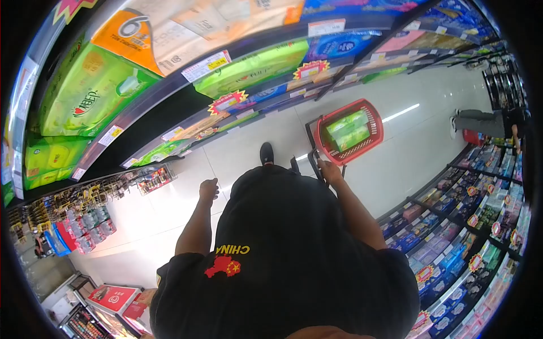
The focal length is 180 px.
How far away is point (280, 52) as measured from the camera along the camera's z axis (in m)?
0.356

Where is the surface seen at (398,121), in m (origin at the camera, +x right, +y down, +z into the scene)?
(1.305, -0.470, 1.376)

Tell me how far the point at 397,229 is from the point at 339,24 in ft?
5.147

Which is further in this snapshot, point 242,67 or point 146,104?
point 242,67

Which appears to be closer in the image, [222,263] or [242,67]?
[222,263]

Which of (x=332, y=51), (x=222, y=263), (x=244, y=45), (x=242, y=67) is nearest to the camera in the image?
(x=222, y=263)

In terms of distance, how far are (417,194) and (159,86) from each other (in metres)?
2.154

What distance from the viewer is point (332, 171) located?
572 mm

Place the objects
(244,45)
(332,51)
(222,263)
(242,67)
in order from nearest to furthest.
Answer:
(222,263) → (244,45) → (242,67) → (332,51)

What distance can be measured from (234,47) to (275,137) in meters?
1.052

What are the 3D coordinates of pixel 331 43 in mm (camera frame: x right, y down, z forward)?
(191, -384, 416)

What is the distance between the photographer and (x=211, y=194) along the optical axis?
0.583 m

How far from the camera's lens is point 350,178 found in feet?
5.001

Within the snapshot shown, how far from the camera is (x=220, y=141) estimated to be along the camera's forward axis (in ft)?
4.231

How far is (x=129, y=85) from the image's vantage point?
0.705 ft

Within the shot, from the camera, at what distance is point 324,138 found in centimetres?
115.3

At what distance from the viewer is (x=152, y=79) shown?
0.800 ft

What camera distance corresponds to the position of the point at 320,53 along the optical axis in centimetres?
47.4

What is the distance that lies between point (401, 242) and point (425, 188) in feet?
2.929

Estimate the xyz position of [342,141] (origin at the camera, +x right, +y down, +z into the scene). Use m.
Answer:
(0.472, -0.170, 1.064)

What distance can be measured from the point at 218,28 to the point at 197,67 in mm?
104

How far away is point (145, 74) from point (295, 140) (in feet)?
4.060
